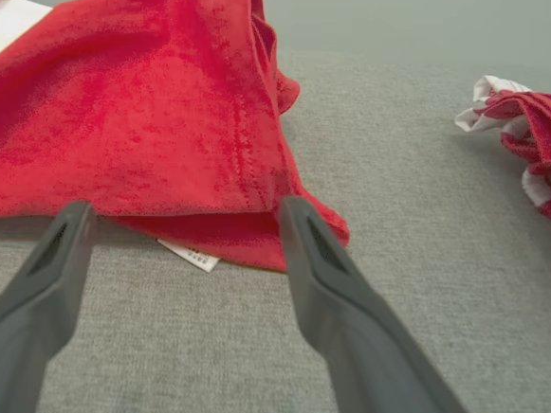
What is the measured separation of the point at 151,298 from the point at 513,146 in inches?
7.54

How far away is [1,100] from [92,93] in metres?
0.04

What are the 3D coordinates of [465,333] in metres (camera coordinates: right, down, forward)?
(0.067, 0.046, 0.192)

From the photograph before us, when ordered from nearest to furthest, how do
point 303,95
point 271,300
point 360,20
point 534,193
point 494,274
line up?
point 271,300 < point 494,274 < point 534,193 < point 303,95 < point 360,20

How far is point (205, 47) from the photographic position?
0.18 metres

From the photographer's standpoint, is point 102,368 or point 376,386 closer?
point 376,386

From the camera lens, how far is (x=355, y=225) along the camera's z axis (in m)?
0.22

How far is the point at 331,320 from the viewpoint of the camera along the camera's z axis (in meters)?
0.09

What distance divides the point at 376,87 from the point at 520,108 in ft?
0.33

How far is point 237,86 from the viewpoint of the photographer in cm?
17.4

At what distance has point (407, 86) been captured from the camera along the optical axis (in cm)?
33.8

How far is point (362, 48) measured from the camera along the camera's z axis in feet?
2.30

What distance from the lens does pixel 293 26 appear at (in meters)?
0.67

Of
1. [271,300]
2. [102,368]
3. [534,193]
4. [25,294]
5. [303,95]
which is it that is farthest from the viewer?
[303,95]

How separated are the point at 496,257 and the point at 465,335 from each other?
4.9 cm

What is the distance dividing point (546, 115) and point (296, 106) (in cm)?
12.3

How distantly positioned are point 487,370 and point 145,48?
17.3cm

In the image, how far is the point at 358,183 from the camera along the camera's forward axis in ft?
0.80

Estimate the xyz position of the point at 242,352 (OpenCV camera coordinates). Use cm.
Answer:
(-1.2, 5.0, 16.6)

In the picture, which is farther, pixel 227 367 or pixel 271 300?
pixel 271 300

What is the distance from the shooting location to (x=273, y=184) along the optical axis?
168 mm

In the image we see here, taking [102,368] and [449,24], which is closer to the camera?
[102,368]

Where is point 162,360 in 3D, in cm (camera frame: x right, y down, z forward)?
(-3.8, 5.2, 15.7)
